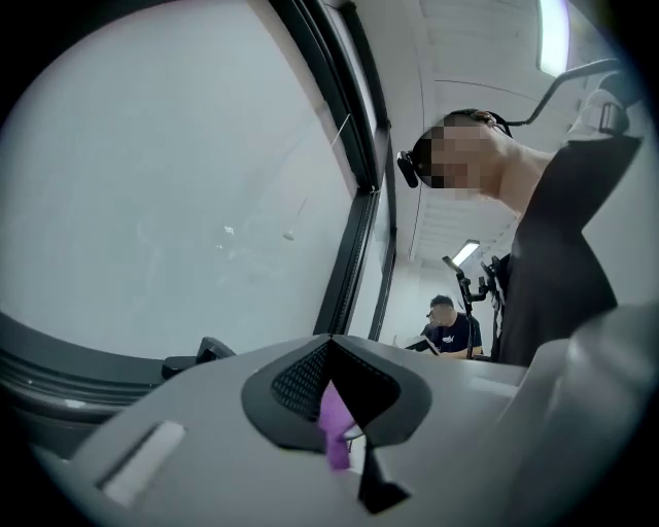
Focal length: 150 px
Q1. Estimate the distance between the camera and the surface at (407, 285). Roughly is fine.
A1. 227 cm

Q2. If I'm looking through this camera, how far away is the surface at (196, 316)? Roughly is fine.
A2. 18 cm

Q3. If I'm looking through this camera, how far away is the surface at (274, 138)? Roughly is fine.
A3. 25 cm

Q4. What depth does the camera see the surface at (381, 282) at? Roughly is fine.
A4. 179 cm

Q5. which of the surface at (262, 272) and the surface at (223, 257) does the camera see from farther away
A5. the surface at (262, 272)

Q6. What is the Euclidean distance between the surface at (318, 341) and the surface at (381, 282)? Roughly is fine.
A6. 181 cm

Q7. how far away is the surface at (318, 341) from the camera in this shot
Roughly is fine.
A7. 9 cm

